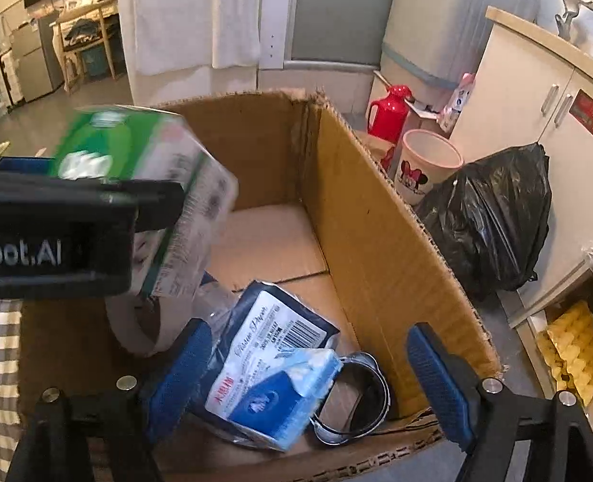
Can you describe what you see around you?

I'm looking down into an open container holding a few packaged items and a roll of tape, with a green and white box up close on the left. Behind it are white cabinets, a bin with a cartoon mouse on it and a full black plastic bag on a grey floor. My gripper's dark fingers reach in from the bottom edge.

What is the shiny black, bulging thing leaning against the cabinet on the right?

A black plastic bag

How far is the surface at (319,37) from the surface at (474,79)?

0.743 meters

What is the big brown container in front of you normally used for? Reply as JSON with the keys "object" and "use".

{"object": "cardboard box", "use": "storing, packing or shipping things"}

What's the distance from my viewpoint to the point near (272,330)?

0.210 meters

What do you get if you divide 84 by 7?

Dividing 84 by 7 gives 12.

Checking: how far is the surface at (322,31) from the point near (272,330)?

1.393 meters

